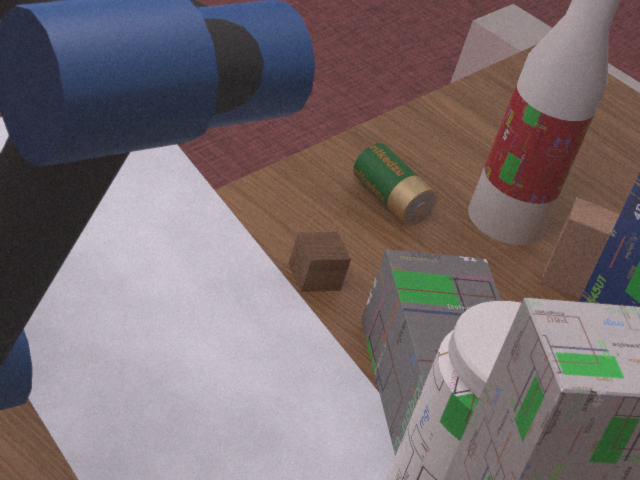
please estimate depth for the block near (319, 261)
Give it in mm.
The camera is 1008 millimeters from the block near (319, 261).

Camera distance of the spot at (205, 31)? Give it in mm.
Approximately 498 millimeters.

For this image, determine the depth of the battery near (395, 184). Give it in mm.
Roughly 1102 millimeters from the viewpoint.

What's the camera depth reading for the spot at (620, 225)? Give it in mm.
It's about 931 millimeters away.

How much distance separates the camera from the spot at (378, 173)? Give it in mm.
It's about 1112 millimeters away.

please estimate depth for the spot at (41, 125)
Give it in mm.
Depth: 484 millimeters.

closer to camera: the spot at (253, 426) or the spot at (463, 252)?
The spot at (253, 426), it seems.

